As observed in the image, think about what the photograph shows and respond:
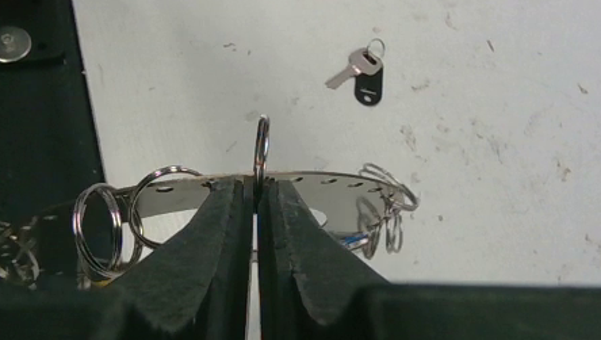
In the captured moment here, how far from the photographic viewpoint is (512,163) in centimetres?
47.5

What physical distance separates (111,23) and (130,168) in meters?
0.12

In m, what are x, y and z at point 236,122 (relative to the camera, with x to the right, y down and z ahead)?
(-0.046, -0.034, 0.416)

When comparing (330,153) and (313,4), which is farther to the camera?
(313,4)

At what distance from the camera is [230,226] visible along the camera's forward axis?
11.6 centimetres

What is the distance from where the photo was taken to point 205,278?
83mm

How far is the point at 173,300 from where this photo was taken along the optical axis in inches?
2.90

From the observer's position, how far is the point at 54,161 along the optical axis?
1.189 ft

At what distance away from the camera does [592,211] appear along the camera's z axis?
479 millimetres

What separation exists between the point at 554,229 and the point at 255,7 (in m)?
0.29

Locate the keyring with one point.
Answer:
(263, 145)

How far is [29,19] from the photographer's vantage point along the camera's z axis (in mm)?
392

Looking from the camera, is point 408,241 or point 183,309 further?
point 408,241

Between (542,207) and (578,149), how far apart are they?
0.248 ft

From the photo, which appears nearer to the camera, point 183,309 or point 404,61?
point 183,309

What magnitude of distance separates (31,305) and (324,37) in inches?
17.98

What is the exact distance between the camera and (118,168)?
1.230 feet

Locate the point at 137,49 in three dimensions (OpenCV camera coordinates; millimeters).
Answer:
(-119, -88, 416)
